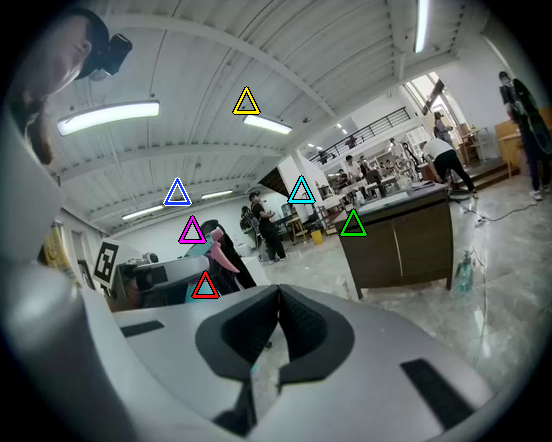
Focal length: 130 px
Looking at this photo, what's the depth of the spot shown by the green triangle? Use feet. 2.7 ft
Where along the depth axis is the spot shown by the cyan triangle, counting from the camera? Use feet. 15.4 ft
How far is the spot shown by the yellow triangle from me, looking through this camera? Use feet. 5.3 ft
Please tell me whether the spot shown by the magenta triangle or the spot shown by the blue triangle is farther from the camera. the spot shown by the magenta triangle
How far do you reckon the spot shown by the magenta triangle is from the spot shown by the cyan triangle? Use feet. 14.1 ft
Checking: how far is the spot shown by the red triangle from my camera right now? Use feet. 0.5 ft
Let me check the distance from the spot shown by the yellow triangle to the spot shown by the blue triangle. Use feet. 9.7 ft
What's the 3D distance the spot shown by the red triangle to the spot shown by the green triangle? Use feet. 3.0 ft
